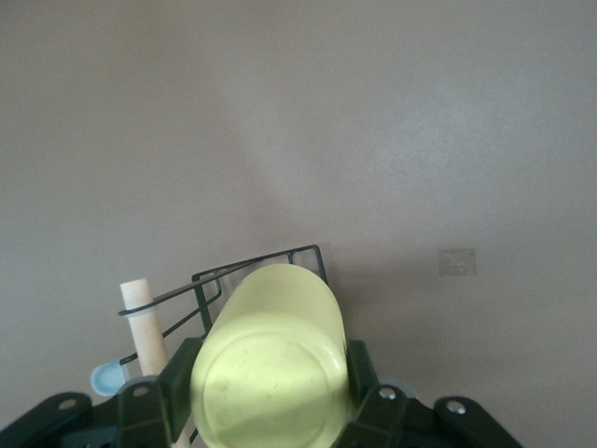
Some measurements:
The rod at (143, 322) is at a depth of 21 centimeters.
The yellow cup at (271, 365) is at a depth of 12 centimeters.
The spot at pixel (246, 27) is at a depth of 35 centimeters.
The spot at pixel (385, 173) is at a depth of 32 centimeters.
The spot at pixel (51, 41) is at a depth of 41 centimeters.
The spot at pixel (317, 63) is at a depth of 33 centimeters.
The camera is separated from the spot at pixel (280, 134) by 35 centimeters.
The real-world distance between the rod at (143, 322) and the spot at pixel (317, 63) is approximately 26 centimeters.
